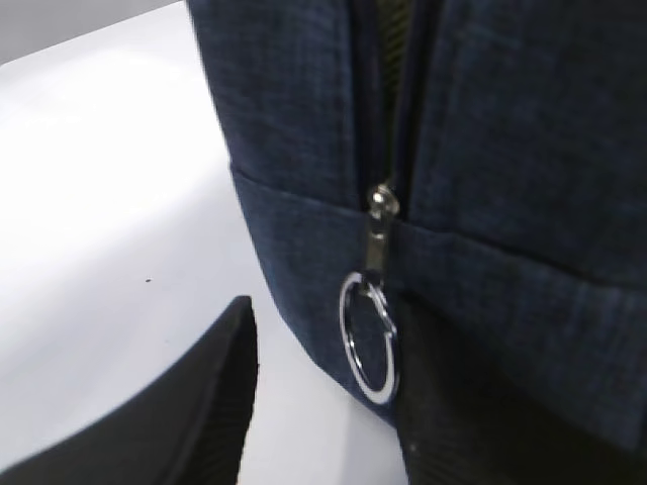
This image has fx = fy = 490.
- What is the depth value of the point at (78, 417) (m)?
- roughly 0.188 m
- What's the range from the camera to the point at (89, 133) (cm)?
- roughly 37.5 cm
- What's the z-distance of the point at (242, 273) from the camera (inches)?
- roughly 9.1 in
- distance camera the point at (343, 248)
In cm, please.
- roughly 11.5 cm
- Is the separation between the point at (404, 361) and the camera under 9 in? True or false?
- true
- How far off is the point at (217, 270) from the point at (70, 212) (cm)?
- roughly 12.0 cm
